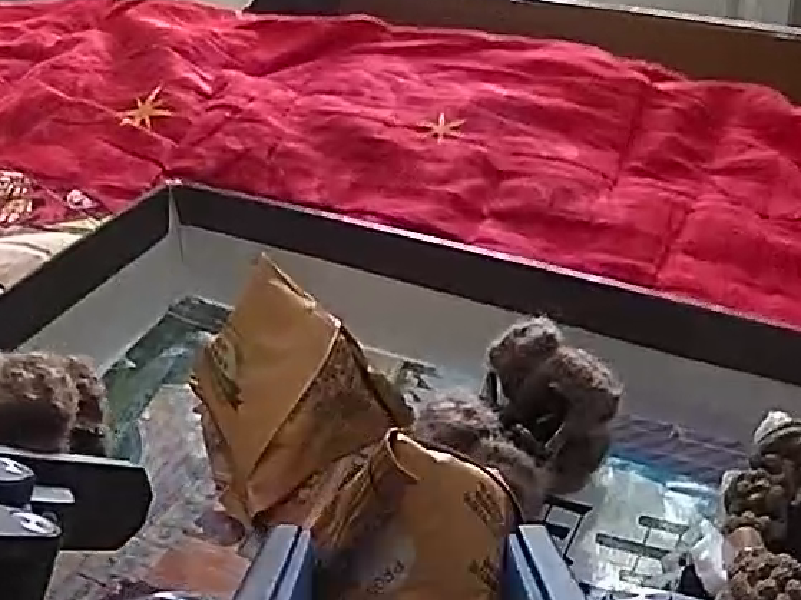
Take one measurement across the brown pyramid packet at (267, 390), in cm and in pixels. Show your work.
Real size ≈ 4.4 cm
Edges: (205, 439), (347, 330)
Apparent size = √((347 − 205)² + (439 − 330)²) = 179 px
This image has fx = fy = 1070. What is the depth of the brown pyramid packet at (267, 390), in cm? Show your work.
Depth = focal length × real size / apparent size = 1070 × 4.4 / 179 = 26.3 cm
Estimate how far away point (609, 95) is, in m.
0.446
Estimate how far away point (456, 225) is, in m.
0.379
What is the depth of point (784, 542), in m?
0.212
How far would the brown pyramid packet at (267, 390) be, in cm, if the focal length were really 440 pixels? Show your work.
Depth = focal length × real size / apparent size = 440 × 4.4 / 179 = 10.8 cm
